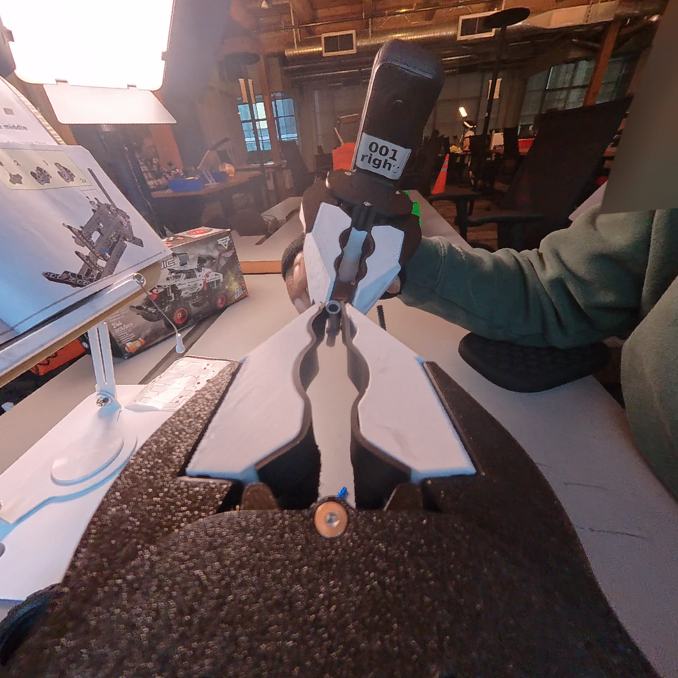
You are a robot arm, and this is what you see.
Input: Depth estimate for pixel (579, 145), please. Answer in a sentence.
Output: The estimated depth of pixel (579, 145) from the camera is 99.2 centimetres.
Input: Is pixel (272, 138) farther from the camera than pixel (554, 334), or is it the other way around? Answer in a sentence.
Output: In terms of distance to the camera, between pixel (272, 138) and pixel (554, 334) the larger belongs to pixel (272, 138).
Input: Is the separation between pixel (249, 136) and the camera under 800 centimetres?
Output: yes
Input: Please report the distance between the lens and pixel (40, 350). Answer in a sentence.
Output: From the look of it, pixel (40, 350) is 21.0 centimetres from the camera.
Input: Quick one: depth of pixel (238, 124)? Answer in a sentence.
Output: Along the camera's viewing axis, pixel (238, 124) is 458.9 centimetres out.
